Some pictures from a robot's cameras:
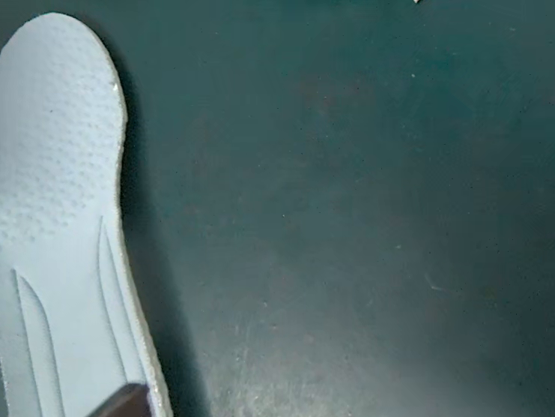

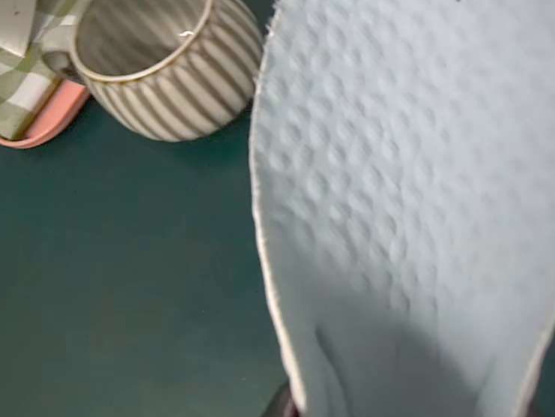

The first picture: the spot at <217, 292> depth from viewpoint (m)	0.241
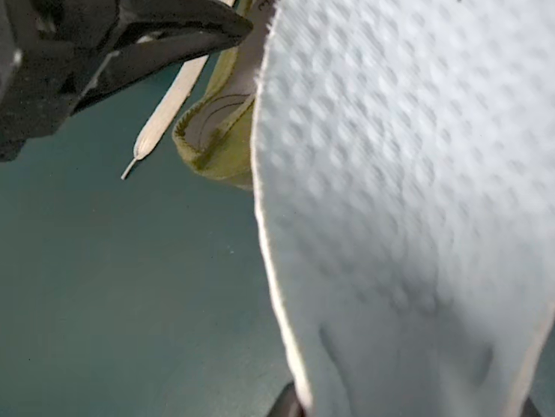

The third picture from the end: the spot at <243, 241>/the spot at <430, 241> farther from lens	spot at <243, 241>
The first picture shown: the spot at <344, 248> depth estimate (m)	0.221
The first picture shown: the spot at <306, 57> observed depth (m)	0.246
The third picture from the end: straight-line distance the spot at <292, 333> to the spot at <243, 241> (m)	0.045
